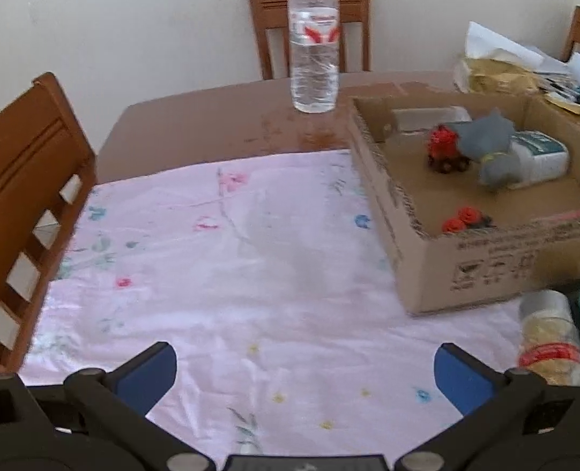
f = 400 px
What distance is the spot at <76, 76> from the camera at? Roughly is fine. Somewhere near 46 inches.
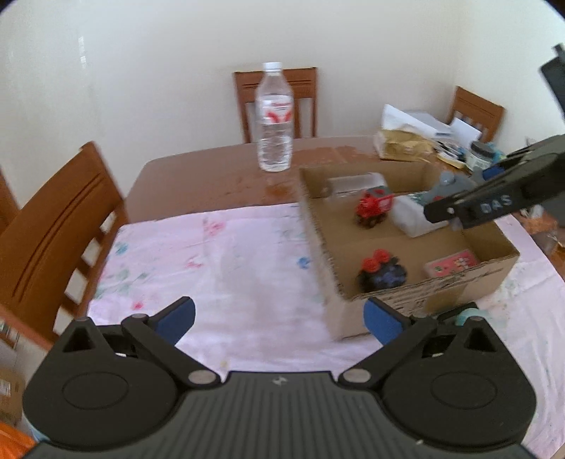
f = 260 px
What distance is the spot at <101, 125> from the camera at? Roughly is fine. Somewhere near 41 inches.
